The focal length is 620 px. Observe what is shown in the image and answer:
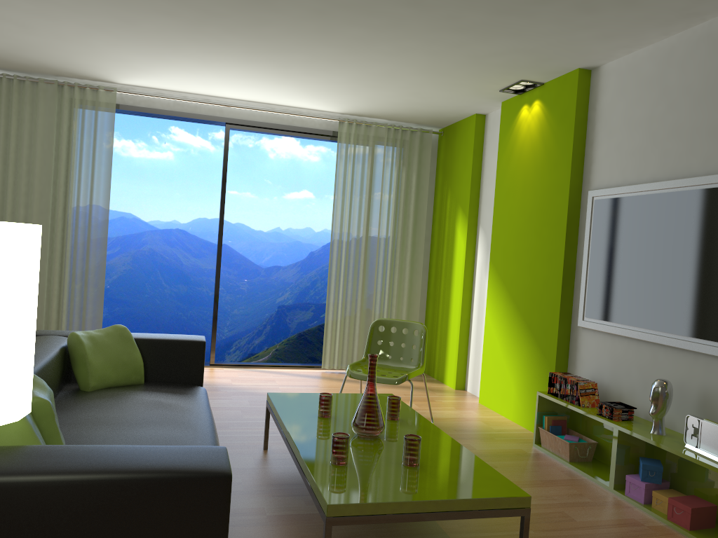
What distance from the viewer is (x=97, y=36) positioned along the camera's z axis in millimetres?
4406

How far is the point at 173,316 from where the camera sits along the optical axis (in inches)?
473

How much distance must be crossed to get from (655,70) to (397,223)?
320 centimetres

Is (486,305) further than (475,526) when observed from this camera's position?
Yes

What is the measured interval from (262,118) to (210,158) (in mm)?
6221

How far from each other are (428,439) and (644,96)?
2.50 m

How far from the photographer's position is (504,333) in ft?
16.7

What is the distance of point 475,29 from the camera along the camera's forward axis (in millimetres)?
3751

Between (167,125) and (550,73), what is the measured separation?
29.4 feet

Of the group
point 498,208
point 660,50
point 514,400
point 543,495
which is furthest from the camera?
point 498,208

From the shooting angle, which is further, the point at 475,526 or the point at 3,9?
the point at 3,9

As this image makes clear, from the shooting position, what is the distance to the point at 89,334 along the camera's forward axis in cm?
353

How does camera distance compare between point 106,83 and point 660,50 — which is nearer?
point 660,50

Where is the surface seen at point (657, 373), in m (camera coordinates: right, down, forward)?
(1.72, 0.60, 3.59)

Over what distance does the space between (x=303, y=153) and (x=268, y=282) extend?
267cm

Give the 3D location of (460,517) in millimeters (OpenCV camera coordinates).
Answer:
(377, 926, 2316)

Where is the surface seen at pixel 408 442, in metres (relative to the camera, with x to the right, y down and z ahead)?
(0.21, 0.73, 2.63)

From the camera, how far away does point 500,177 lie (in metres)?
5.33

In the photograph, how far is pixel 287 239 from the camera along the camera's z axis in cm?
1248

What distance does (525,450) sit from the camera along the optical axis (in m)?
4.16

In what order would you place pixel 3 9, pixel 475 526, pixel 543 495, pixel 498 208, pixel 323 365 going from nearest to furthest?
pixel 475 526 → pixel 543 495 → pixel 3 9 → pixel 498 208 → pixel 323 365

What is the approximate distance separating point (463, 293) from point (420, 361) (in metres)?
1.59

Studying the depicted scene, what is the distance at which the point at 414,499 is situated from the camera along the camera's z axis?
228 cm
